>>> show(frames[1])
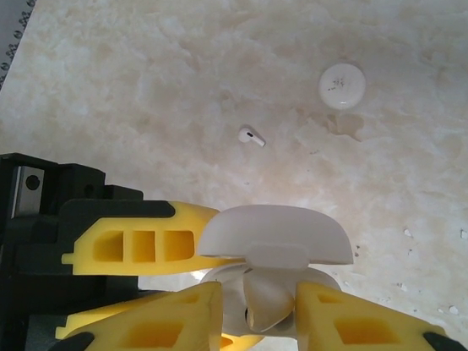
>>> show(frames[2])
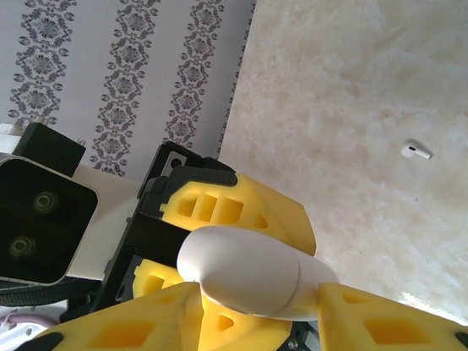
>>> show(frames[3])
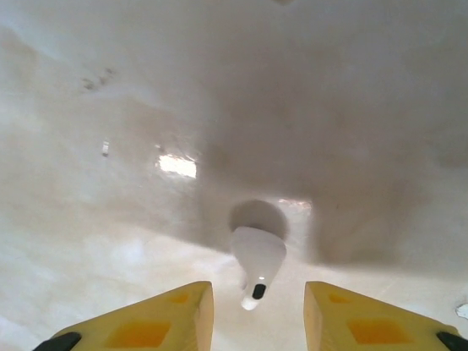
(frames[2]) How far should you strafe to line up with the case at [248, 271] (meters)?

Should be 0.003 m left.

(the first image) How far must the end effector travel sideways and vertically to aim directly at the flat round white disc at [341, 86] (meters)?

0.089 m right and 0.002 m up to line up with the flat round white disc at [341, 86].

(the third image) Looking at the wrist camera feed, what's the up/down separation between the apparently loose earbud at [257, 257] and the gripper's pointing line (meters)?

It's 0.004 m up.

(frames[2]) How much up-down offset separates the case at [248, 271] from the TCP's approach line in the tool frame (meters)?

Nudge it 0.010 m up.

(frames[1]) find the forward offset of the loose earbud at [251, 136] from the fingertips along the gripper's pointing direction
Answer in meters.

Approximately 0.294 m.

